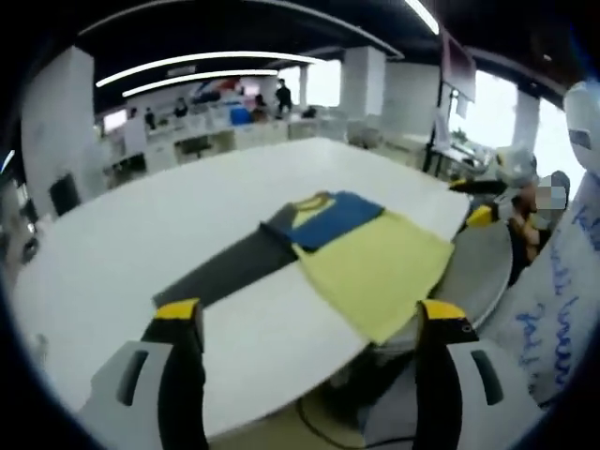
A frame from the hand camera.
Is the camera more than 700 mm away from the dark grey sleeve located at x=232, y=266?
No.
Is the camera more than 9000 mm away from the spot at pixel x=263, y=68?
No.
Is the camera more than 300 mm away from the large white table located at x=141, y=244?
Yes.
